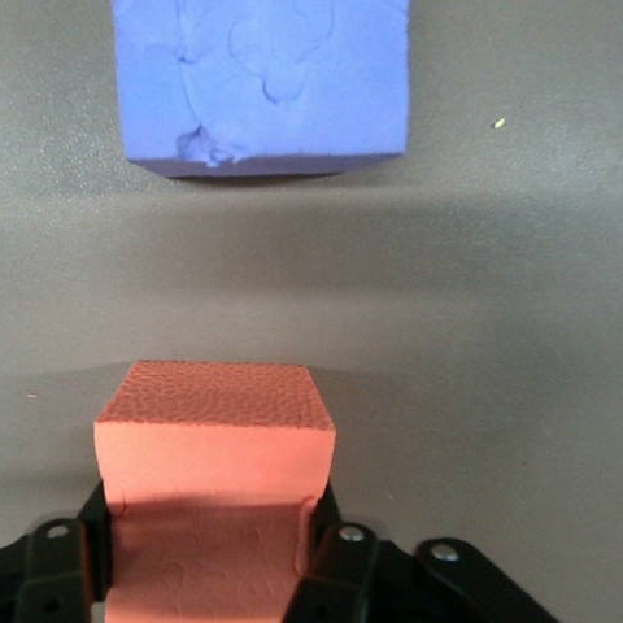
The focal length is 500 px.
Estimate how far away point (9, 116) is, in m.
0.16
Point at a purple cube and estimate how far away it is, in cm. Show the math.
Pixel: (266, 78)
Edges: (116, 89), (409, 89)
Size in pixels = 409 - 116 = 293 px
True size ≈ 6.2 cm
Depth = focal length × true size / size in pixels = 500 × 6.2 / 293 = 10.6 cm
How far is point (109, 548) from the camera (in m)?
0.13
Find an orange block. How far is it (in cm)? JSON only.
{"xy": [216, 435], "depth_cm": 12.8}
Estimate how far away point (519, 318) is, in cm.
17.7
